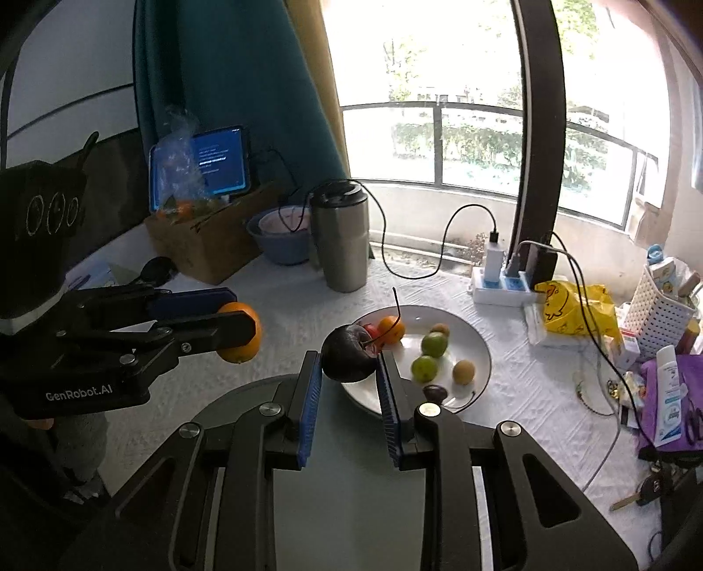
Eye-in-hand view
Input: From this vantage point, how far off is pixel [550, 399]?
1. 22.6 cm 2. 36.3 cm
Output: 1.
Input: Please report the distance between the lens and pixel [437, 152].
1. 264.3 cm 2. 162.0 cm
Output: 2.
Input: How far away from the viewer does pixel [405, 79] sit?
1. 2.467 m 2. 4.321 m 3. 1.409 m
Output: 3.
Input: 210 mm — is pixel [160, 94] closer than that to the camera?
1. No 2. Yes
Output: 1.
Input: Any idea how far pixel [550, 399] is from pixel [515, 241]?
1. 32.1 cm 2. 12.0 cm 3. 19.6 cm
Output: 1.
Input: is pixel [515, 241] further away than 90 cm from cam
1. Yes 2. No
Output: 2.
